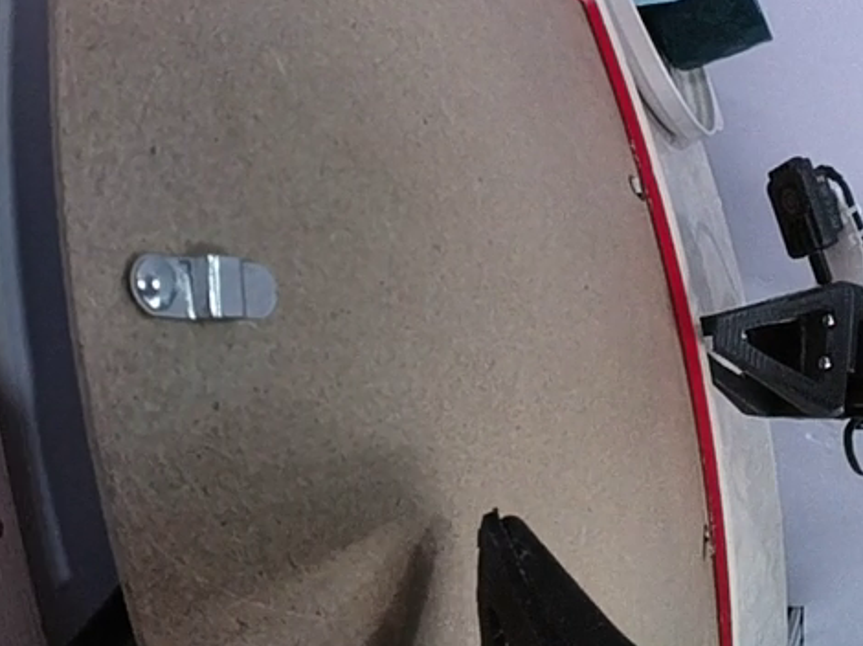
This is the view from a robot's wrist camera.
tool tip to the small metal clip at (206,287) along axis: 1.9 cm
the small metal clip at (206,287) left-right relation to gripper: left
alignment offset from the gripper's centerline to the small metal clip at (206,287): 2.0 cm to the left, 3.7 cm up
